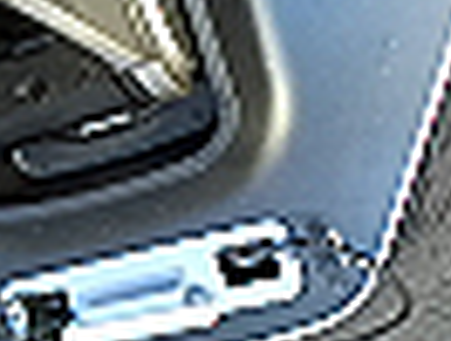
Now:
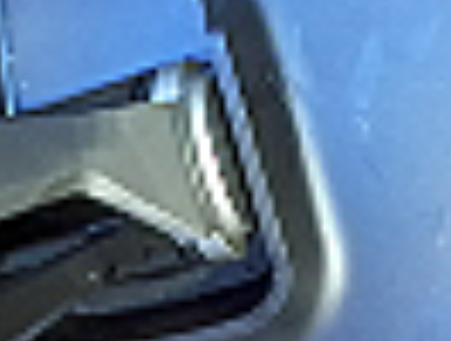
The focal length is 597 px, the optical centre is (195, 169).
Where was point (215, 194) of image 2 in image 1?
[153, 23]
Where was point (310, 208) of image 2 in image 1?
[256, 44]
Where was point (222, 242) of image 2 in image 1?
[165, 76]
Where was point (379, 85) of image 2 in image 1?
out of view
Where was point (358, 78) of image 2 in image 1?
out of view
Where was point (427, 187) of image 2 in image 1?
[371, 15]
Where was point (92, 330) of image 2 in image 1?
[44, 186]
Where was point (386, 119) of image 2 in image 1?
out of view
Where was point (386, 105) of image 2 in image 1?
out of view
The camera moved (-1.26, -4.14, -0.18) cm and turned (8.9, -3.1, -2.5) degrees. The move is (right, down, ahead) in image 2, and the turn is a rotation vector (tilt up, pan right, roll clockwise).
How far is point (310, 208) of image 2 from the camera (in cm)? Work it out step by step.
Match in image 1: (256, 44)
Lens distortion: small
Without the rotation = (256, 44) rotated by (-8.9, 3.1, 2.5) degrees = (291, 141)
Shift in y = 141 - 208 = -67 px
Pixels from centre = 141 - 169 = -28 px
Depth = (focal length * move down - pixels from centre * move ahead) / shift = (597 * (-4.14) - (-28) * (-0.18)) / (-67) = (-2471.58 - 5.04) / (-67) = -2476.62 / (-67) = 37.0 cm
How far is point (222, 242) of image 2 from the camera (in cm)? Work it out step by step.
Match in image 1: (165, 76)
Lens distortion: small
Without the rotation = (165, 76) rotated by (-8.9, 3.1, 2.5) degrees = (200, 169)
Shift in y = 169 - 242 = -73 px
Pixels from centre = 169 - 169 = 0 px
Depth = (focal length * move down - pixels from centre * move ahead) / shift = (597 * (-4.14) - 0 * (-0.18)) / (-73) = (-2471.58 - 0) / (-73) = -2471.58 / (-73) = 33.9 cm
